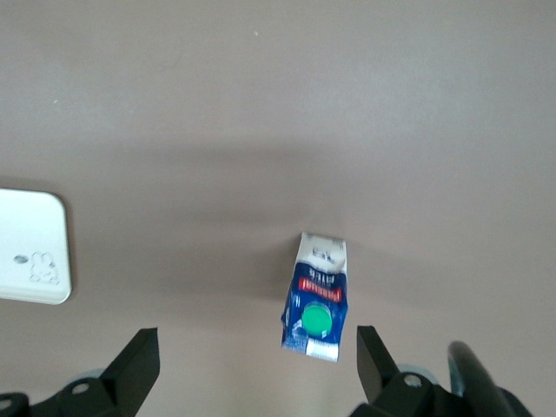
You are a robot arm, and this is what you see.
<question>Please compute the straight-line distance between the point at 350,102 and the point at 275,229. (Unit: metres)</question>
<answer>0.239 m.</answer>
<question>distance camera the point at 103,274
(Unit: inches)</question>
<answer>25.1 in.</answer>
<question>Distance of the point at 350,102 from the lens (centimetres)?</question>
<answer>51.7 cm.</answer>
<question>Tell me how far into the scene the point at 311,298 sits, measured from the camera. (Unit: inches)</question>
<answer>15.5 in.</answer>
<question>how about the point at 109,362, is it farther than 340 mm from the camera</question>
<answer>Yep.</answer>
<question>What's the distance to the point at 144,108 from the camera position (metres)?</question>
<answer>0.554 m.</answer>
